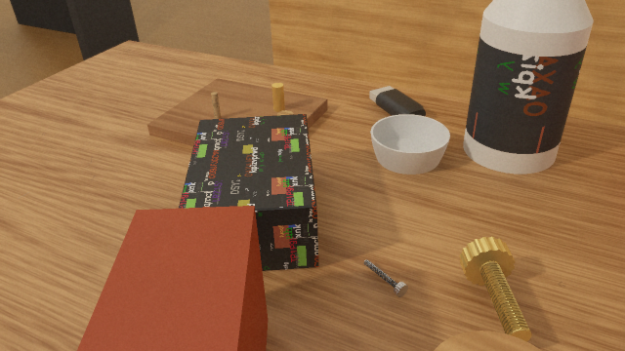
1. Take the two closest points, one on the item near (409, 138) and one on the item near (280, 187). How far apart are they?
42 mm
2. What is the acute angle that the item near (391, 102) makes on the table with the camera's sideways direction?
63 deg
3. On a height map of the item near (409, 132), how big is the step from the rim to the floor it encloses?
16 mm
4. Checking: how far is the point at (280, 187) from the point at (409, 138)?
142 mm
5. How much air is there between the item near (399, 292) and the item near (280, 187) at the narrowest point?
23 mm
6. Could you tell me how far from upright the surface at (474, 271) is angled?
0 deg
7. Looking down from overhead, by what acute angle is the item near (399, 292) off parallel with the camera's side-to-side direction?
52 deg
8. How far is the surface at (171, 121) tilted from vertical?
90 deg
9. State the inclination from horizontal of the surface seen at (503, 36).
90 deg
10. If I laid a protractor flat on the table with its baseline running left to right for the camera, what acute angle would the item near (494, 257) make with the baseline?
88 deg
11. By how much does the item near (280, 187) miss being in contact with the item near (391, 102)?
87 mm
